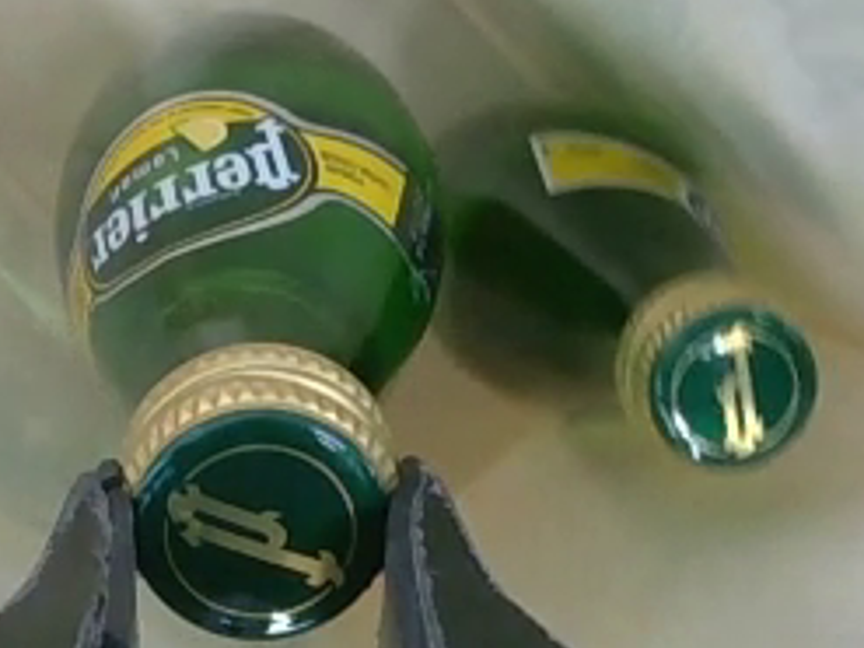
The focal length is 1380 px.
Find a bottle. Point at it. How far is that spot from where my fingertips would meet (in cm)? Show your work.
Where the fingertips would meet: pixel (277, 503), depth ≈ 14.9 cm
Bottle: pixel (246, 229), depth ≈ 18.6 cm
Ahead = object depth - fingertip depth = 18.6 - 14.9 = 3.7 cm
Right of the fingertips ≈ -0.5 cm
Down from the fingertips ≈ -3.2 cm
Distance = √(ahead² + right² + down²) = √(3.7² + (-0.5)² + (-3.2)²) = 4.9 cm
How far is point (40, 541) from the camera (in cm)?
23.0
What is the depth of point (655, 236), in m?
0.25
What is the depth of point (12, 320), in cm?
30.5
